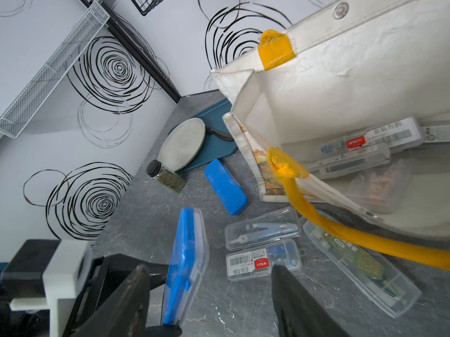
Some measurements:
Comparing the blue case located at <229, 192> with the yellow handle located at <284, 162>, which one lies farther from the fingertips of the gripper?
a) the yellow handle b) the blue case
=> b
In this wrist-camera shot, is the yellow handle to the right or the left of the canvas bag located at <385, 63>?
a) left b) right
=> a
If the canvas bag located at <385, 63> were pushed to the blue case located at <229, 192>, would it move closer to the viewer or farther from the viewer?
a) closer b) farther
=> b
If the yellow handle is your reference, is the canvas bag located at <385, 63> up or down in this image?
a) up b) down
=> a
